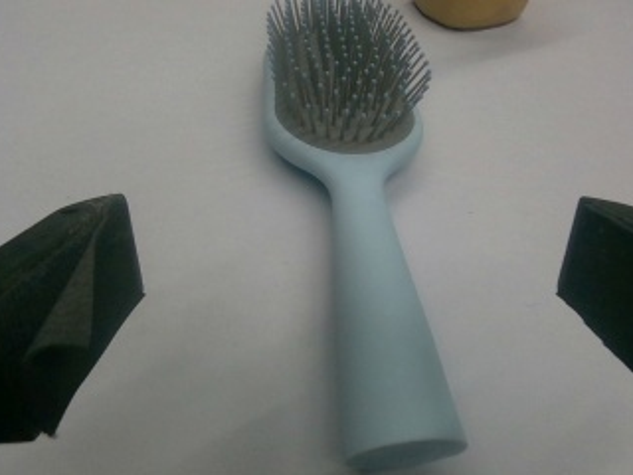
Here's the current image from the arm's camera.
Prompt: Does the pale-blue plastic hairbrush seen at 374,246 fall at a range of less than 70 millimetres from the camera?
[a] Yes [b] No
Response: [b] No

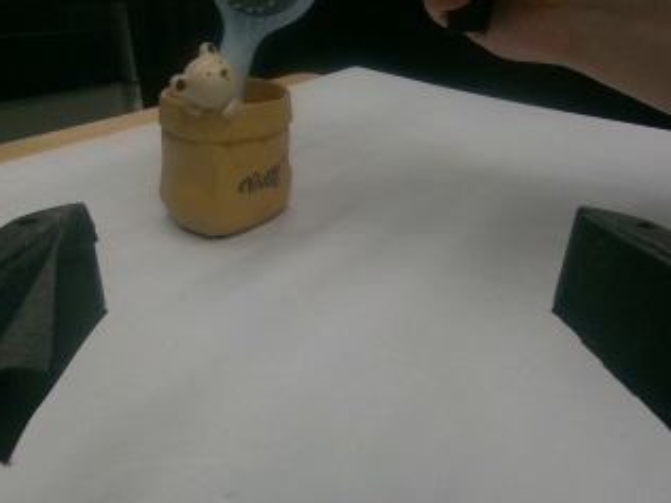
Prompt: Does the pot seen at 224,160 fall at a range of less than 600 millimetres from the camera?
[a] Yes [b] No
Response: [a] Yes

